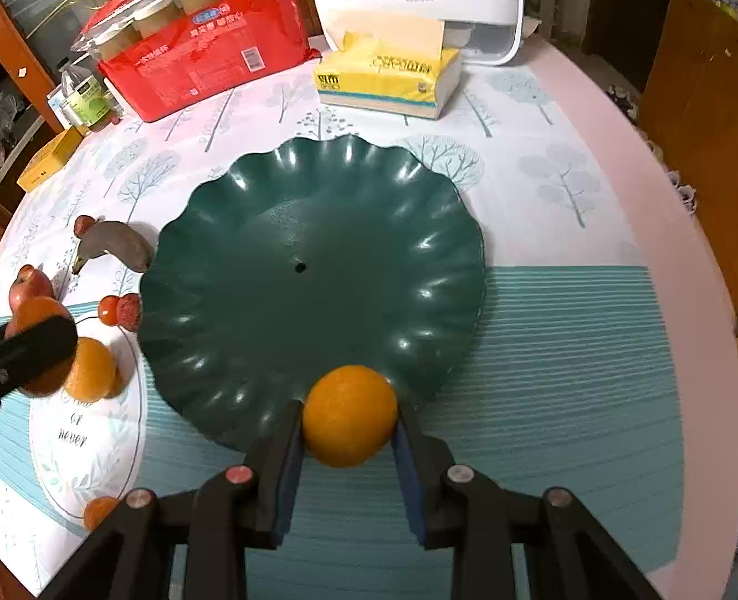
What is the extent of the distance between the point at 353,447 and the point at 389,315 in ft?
0.372

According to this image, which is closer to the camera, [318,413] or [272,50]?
[318,413]

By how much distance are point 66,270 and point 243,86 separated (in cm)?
34.5

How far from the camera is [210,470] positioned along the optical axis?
179 mm

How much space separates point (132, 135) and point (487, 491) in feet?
2.019

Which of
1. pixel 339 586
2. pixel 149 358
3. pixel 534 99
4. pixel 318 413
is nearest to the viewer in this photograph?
pixel 318 413

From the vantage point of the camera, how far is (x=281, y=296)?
22.0 cm

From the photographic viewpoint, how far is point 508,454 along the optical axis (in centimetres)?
16.6

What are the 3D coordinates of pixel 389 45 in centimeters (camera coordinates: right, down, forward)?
(2.4, -25.4, 26.7)

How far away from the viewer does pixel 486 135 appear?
280 millimetres

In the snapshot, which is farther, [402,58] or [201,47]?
[201,47]

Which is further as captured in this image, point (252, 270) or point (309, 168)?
point (309, 168)

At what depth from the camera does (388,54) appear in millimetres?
267

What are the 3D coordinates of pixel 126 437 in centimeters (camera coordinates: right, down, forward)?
(-18.4, 10.3, 19.3)

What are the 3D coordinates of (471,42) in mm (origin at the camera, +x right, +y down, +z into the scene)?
(139, -336, 334)

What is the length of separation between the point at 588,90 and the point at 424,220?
359mm

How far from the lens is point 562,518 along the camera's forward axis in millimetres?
55

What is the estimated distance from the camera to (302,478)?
0.569 ft

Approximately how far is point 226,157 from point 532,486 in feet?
1.267

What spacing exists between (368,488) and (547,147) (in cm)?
32.1

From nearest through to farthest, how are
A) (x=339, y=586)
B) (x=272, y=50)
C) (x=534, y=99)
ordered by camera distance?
1. (x=339, y=586)
2. (x=534, y=99)
3. (x=272, y=50)

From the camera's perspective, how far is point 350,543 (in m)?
0.154

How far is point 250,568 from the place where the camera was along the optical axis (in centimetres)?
14.9
